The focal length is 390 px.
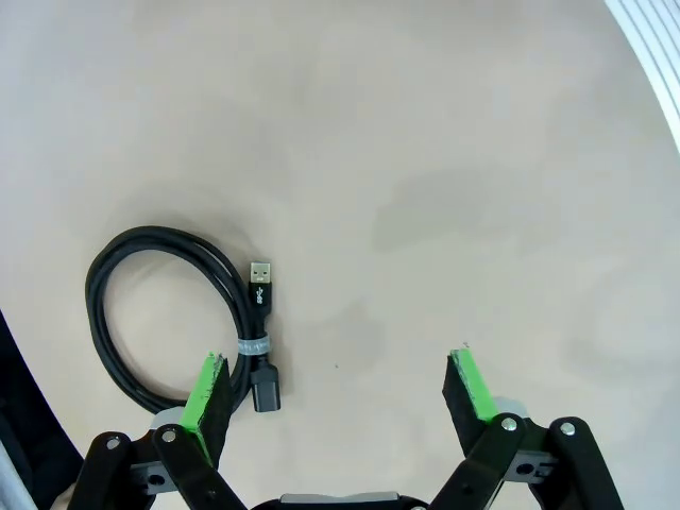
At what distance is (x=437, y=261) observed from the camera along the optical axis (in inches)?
8.98

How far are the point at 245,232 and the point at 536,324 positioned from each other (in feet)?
0.645

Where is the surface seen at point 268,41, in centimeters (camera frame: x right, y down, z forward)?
(-4.5, -14.1, 21.6)

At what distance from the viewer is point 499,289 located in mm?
226

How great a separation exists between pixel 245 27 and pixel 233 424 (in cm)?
28.0

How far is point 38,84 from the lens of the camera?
236 millimetres

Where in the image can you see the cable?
(159, 309)

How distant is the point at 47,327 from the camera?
10.72 inches

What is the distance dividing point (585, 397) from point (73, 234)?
0.410 meters

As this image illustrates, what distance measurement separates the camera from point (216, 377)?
0.407ft

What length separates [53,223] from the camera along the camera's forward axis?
0.254m

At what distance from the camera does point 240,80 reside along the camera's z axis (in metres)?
0.222

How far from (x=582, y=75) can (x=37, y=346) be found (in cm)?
49.5

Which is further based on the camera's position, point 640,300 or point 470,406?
point 640,300

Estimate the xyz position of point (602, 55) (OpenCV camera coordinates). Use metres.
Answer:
(0.181, -0.141, 0.191)

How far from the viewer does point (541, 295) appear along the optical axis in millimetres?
224

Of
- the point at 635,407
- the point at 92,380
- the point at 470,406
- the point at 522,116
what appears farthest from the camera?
the point at 92,380
